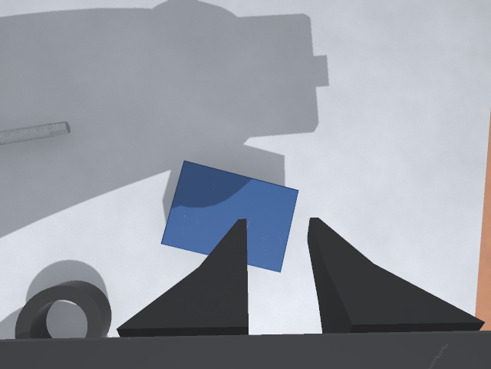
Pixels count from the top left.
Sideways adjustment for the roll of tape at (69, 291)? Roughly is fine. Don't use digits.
left twelve centimetres
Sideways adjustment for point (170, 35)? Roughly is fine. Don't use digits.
left six centimetres
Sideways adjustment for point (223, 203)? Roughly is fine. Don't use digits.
left two centimetres
